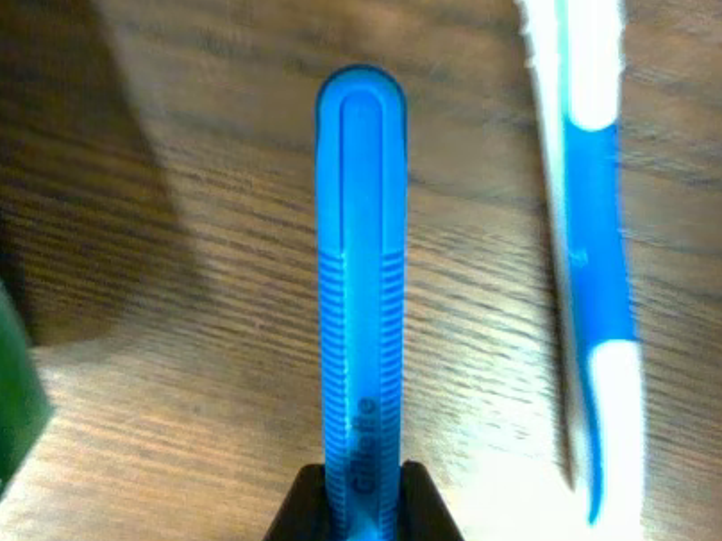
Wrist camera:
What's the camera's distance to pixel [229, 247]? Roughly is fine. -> around 9 centimeters
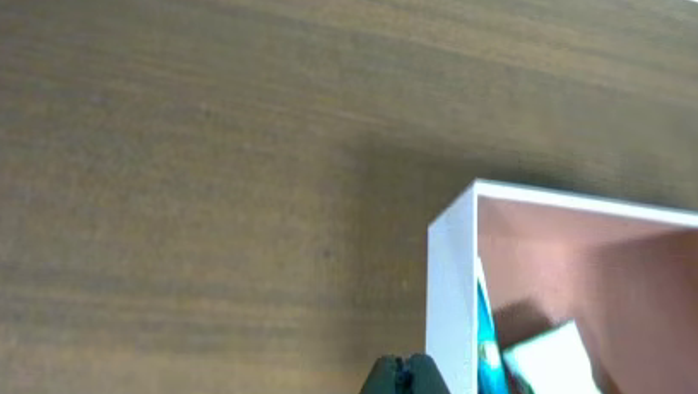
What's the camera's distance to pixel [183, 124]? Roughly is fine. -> around 43 centimeters
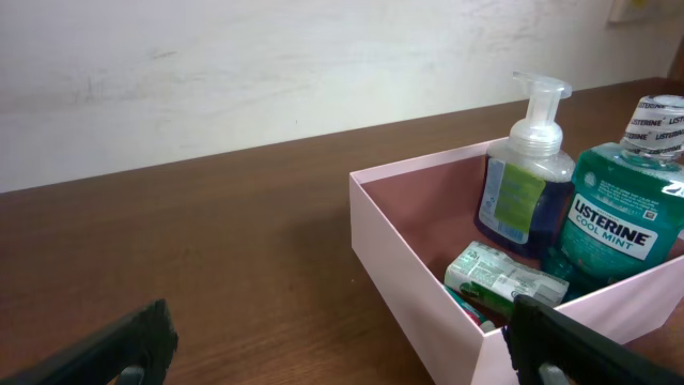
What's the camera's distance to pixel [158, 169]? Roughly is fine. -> around 57 centimeters
